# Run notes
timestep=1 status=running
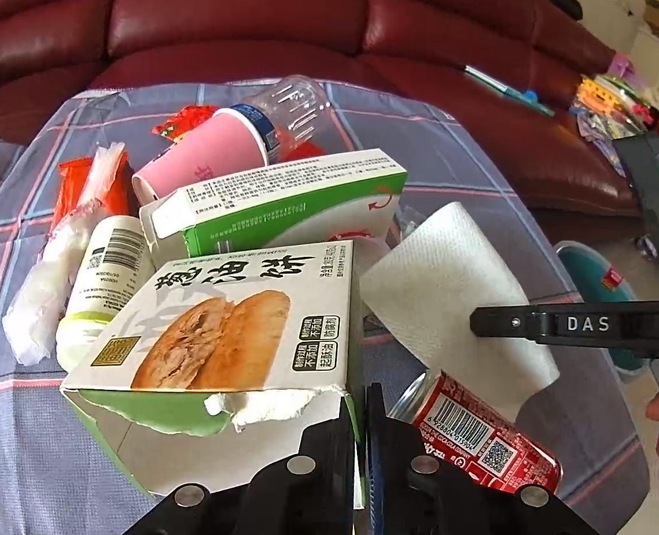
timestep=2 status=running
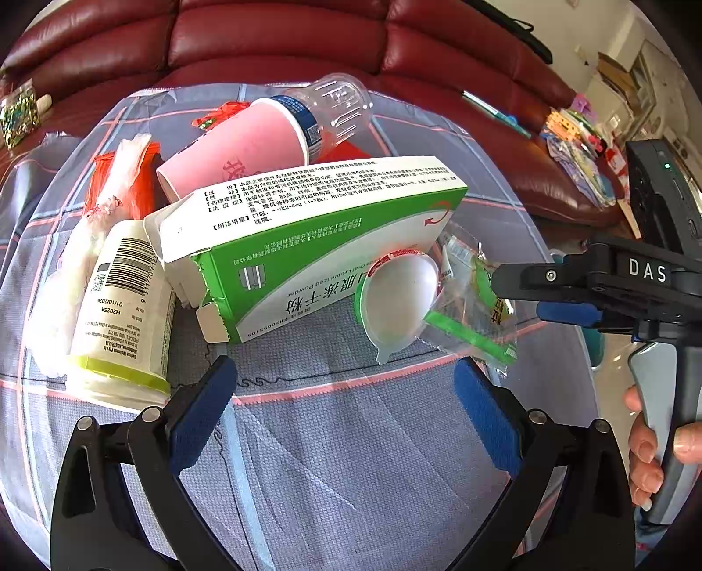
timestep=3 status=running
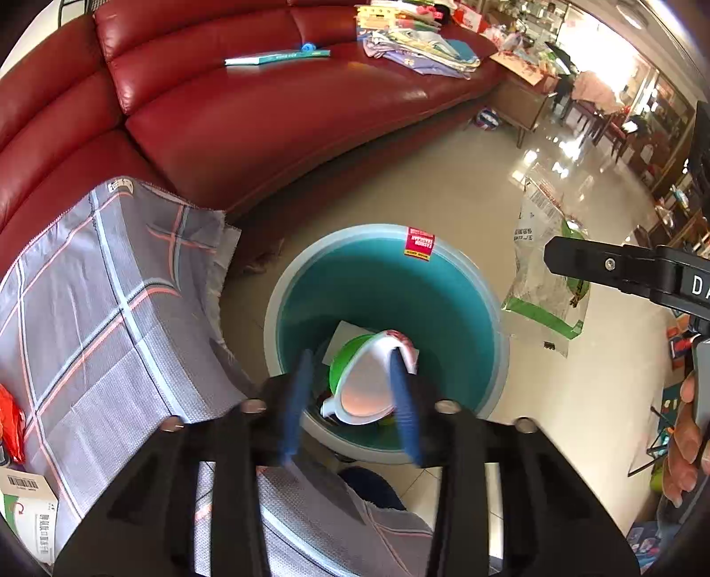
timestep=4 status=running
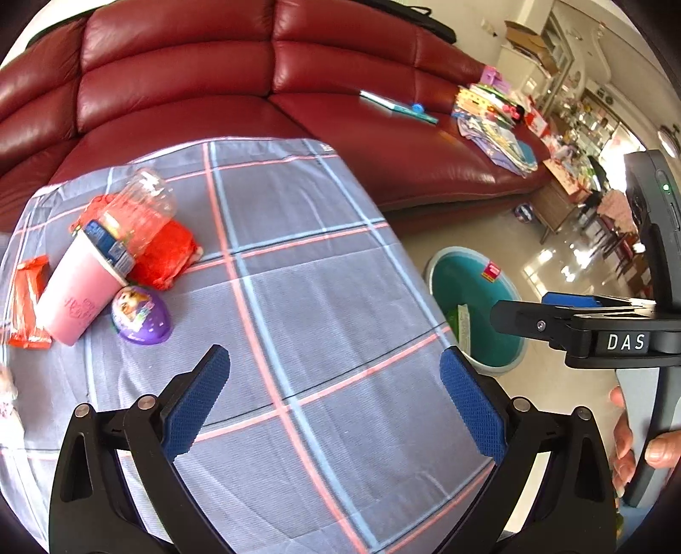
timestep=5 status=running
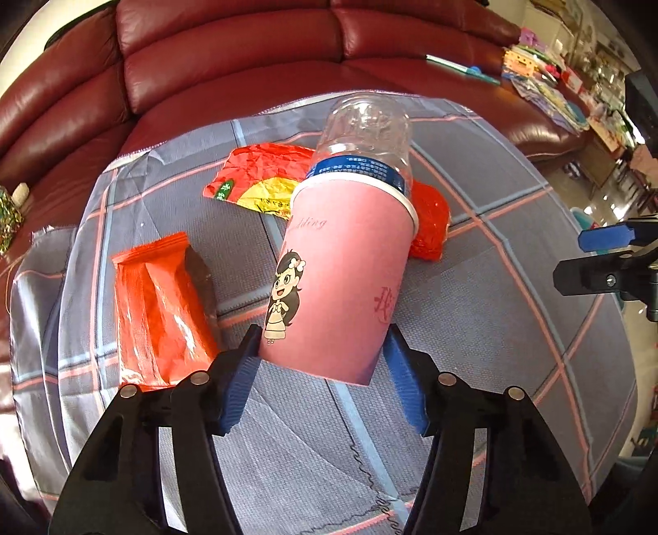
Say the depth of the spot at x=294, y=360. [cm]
9.0
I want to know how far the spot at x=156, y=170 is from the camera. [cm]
22.1
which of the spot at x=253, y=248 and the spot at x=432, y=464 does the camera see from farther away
spot at x=253, y=248
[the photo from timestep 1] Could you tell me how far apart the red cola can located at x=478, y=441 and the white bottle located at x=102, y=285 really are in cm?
19.2
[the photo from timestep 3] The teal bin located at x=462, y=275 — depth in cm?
27.6
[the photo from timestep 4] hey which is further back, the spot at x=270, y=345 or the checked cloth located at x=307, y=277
checked cloth located at x=307, y=277
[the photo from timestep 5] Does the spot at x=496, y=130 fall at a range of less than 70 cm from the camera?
yes
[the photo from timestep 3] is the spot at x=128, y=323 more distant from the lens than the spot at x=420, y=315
no
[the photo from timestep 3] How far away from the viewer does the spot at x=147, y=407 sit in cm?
13.0
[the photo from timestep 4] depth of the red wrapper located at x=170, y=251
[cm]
21.5
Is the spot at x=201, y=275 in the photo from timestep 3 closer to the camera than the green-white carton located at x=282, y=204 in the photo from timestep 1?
no
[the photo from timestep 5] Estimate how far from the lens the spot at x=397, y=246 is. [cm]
10.6
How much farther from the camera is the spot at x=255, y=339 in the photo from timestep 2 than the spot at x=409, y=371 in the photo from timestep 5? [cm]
5.8
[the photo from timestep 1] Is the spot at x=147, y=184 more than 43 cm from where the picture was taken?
no
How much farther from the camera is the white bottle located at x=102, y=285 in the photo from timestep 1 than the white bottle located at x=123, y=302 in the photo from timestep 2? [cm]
7.0
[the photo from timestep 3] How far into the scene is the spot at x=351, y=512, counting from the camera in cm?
17.1
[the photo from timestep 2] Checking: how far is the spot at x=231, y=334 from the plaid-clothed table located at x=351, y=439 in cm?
8.2
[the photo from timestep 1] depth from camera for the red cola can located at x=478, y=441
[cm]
13.0
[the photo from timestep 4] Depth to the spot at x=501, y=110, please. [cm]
100.7
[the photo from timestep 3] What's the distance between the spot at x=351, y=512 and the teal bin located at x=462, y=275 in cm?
25.7
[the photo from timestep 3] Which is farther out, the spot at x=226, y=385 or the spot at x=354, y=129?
spot at x=354, y=129
